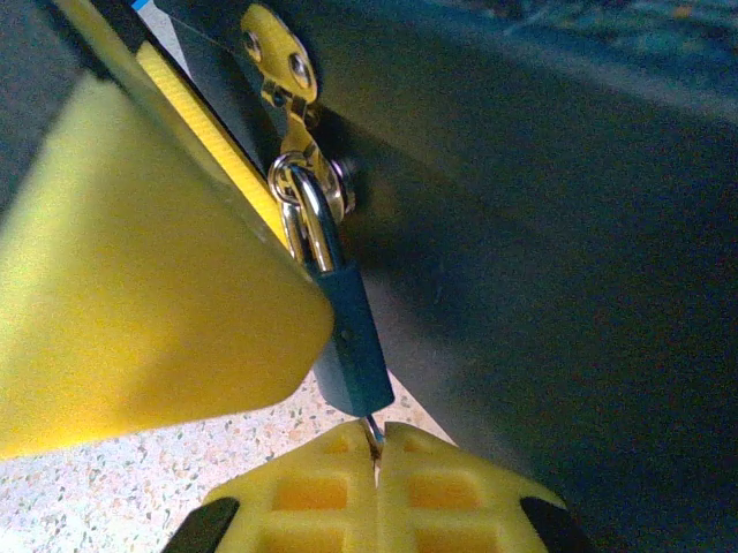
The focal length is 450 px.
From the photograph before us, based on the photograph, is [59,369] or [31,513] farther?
[31,513]

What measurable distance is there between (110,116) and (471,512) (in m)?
0.06

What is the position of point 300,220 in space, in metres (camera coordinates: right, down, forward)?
(-0.012, -0.010, 0.077)

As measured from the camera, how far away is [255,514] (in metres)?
0.06

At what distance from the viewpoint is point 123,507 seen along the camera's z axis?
0.17 meters

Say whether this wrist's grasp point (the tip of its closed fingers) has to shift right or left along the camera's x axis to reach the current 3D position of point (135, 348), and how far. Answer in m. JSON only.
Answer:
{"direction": "left", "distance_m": 0.022}

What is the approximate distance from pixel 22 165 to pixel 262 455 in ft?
0.48

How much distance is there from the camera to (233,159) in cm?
8.9

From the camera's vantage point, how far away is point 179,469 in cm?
16.9

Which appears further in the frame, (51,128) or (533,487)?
(533,487)

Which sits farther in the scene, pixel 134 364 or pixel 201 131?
pixel 201 131

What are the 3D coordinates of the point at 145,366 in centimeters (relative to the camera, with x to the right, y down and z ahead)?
(-2.0, 0.8, 4.0)

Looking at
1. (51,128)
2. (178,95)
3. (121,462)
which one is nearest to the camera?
(51,128)

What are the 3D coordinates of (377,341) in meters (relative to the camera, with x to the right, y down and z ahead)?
(0.001, 0.010, 0.078)

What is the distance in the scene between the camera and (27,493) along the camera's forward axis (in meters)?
0.19

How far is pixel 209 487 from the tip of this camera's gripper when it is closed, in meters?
0.10

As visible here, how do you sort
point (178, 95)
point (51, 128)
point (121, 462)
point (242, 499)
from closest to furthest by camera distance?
point (51, 128)
point (242, 499)
point (178, 95)
point (121, 462)

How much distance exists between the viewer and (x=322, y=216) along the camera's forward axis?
0.237 feet

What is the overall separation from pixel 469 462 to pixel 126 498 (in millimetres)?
157

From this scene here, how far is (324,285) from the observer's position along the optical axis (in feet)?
0.24

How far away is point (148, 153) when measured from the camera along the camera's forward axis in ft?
0.11

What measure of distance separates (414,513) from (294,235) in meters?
0.05

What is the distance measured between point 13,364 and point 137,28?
79 millimetres

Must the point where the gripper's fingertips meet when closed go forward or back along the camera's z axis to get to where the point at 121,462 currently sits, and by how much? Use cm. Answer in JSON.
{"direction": "forward", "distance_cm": 8.9}

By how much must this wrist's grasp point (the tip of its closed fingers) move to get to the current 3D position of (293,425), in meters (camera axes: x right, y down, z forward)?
(-0.029, 0.016, 0.065)

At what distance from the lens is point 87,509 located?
176 mm
